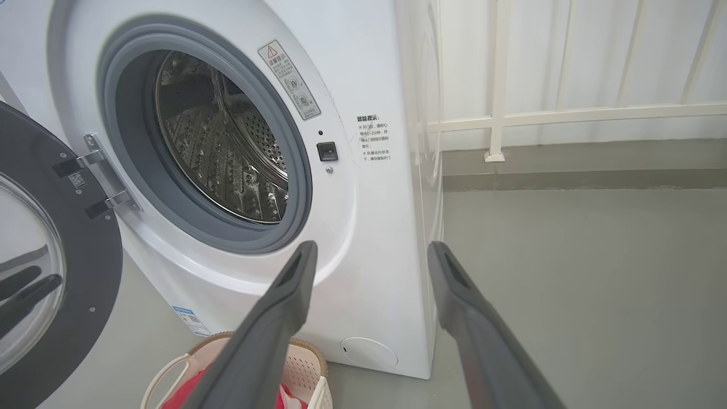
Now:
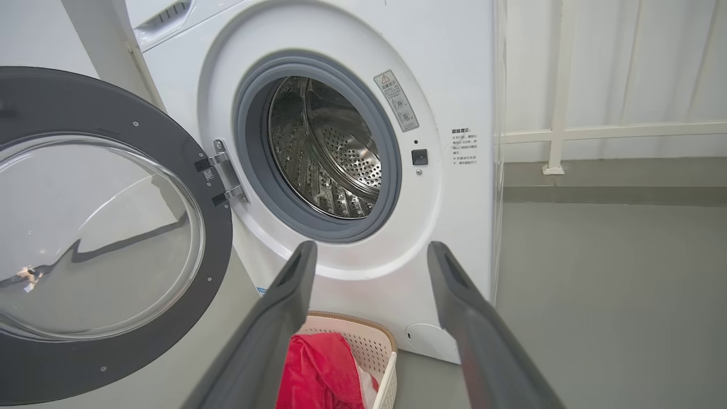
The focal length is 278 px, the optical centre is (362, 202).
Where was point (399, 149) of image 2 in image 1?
[303, 141]
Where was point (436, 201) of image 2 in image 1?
[352, 203]
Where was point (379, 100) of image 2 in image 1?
[269, 80]
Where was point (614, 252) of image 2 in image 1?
[551, 238]
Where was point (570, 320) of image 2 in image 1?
[510, 313]
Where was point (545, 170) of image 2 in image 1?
[487, 158]
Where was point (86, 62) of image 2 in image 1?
out of view
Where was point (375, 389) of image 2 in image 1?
out of view
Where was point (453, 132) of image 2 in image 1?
[359, 120]
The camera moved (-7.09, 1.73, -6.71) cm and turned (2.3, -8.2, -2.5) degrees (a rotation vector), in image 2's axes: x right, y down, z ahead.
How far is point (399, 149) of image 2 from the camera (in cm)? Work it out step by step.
In image 1: (303, 141)
Lens distortion: small
With the camera's turn undone = (303, 141) rotated by (-2.3, 8.2, 2.5) degrees = (346, 152)
Disparity in x = 346 - 399 = -53 px
Pixels from centre = 346 - 362 = -16 px
Depth = (focal length * move right - pixels from centre * move ahead) / disparity = (278 * (-7.09) - (-16) * (-6.71)) / (-53) = (-1971.02 - 107.36) / (-53) = -2078.38 / (-53) = 39.2 cm
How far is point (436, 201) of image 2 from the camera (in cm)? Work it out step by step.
In image 1: (352, 203)
Lens distortion: small
With the camera's turn undone = (352, 203) rotated by (-2.3, 8.2, 2.5) degrees = (392, 215)
Disparity in x = 392 - 436 = -44 px
Pixels from centre = 392 - 362 = 30 px
Depth = (focal length * move right - pixels from centre * move ahead) / disparity = (278 * (-7.09) - 30 * (-6.71)) / (-44) = (-1971.02 - (-201.3)) / (-44) = -1769.72 / (-44) = 40.2 cm
